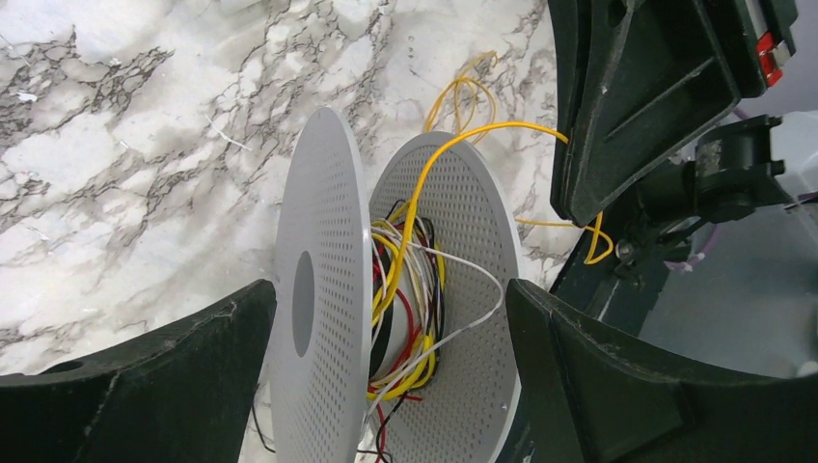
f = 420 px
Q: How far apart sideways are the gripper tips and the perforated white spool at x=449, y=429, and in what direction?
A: Right 2.4 centimetres.
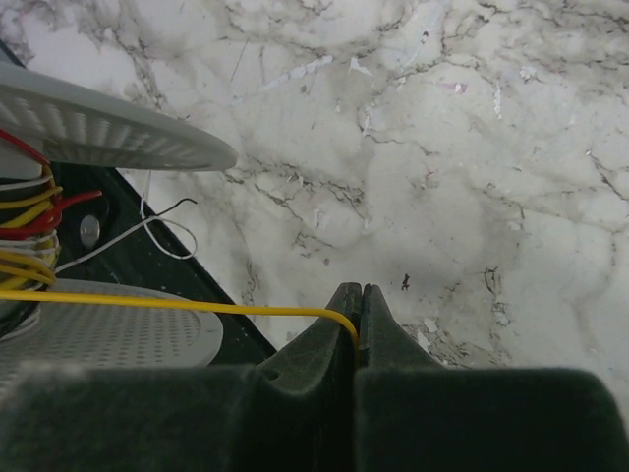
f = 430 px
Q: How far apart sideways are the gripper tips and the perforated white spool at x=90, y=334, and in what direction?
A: Left 9.0 centimetres.
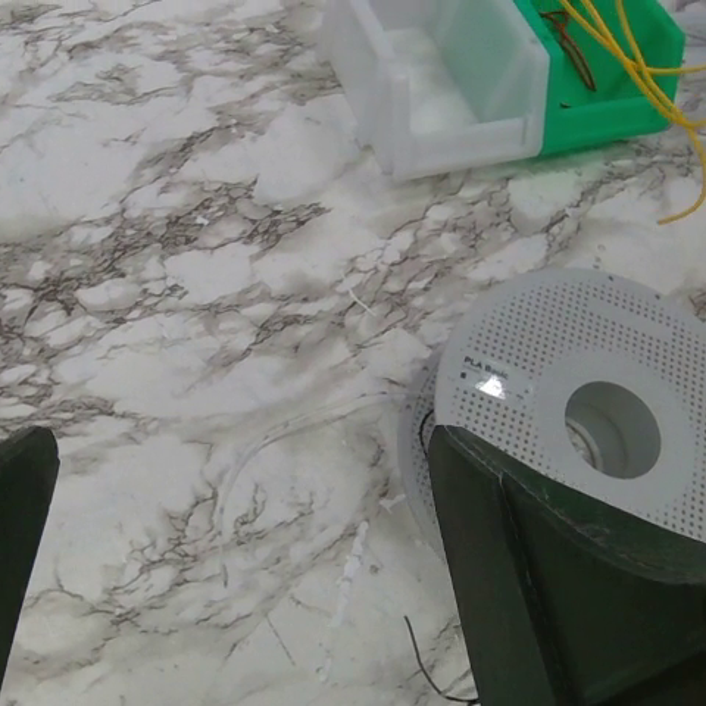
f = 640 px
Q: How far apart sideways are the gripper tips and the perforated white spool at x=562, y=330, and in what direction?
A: Right 17.1 centimetres.
